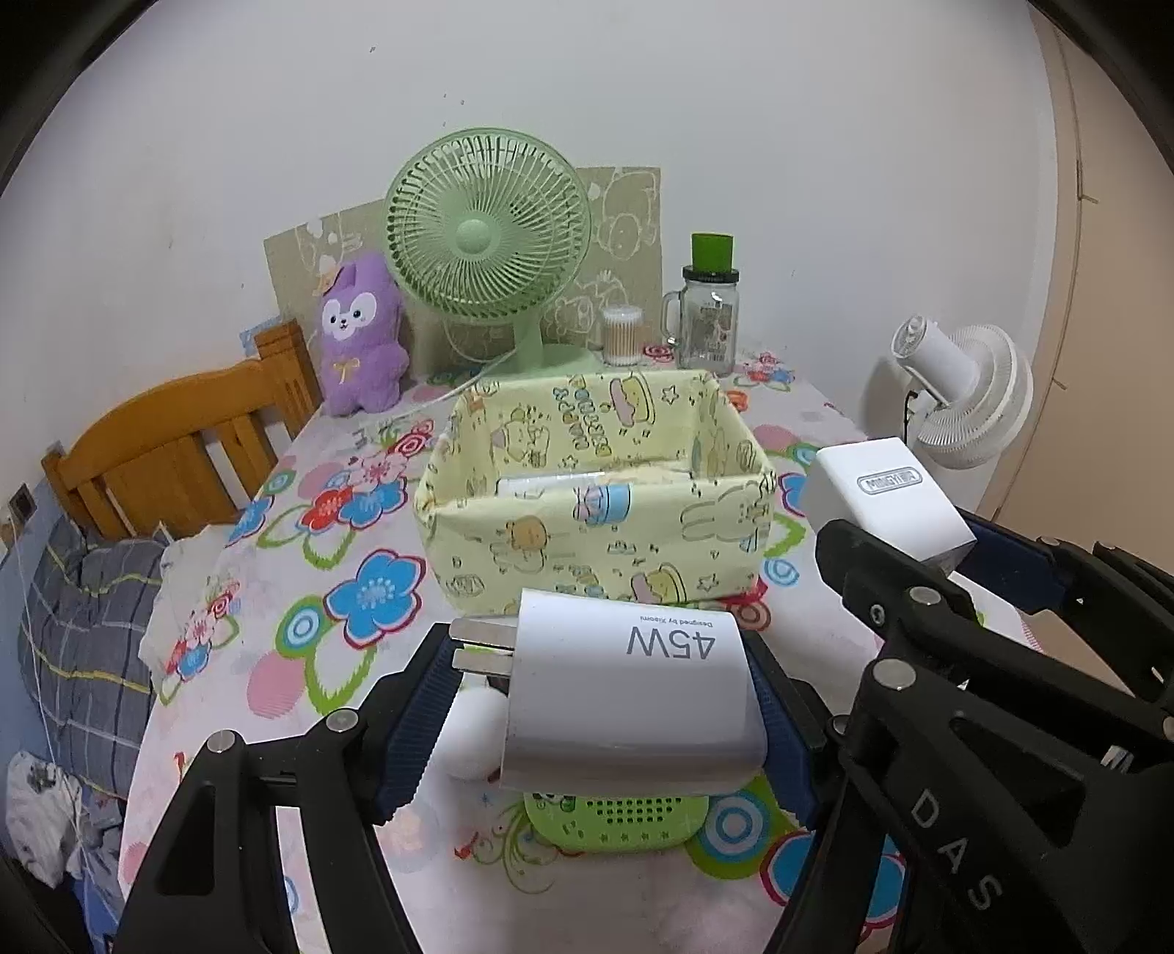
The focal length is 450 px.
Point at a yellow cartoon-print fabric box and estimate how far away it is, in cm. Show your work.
Pixel: (674, 518)
Edge pixels: (414, 500), (775, 478)
Apparent span = √((775 − 414)² + (500 − 478)²) = 362 px
Actual span ≈ 19.2 cm
Distance = focal length × actual span / apparent span = 450 × 19.2 / 362 = 23.9 cm
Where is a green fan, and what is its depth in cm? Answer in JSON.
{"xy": [486, 210], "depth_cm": 34.1}
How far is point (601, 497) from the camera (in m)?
0.224
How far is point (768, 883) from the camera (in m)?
0.150
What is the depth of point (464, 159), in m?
0.314
